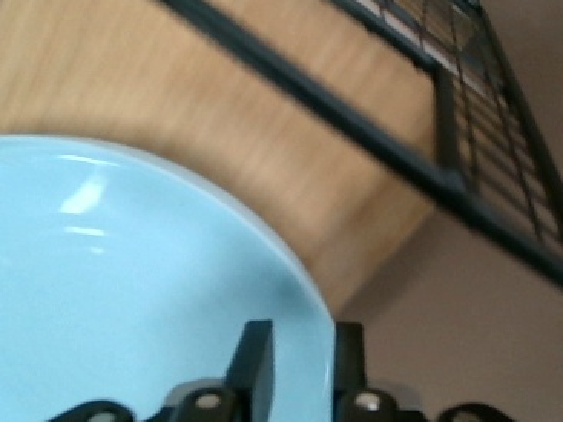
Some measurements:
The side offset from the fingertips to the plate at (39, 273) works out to 3.4 inches to the left.
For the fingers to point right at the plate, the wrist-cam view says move up.
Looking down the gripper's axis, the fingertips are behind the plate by 1.1 inches.
